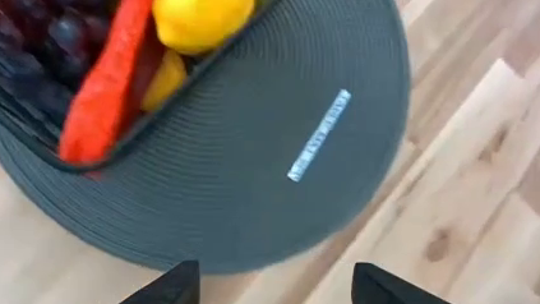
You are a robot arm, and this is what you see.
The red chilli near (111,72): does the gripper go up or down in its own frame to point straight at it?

Up

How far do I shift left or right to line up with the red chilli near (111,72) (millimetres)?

85 millimetres left

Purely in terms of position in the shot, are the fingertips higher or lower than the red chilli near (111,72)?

Lower

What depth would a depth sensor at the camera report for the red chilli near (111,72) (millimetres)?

Roughly 226 millimetres

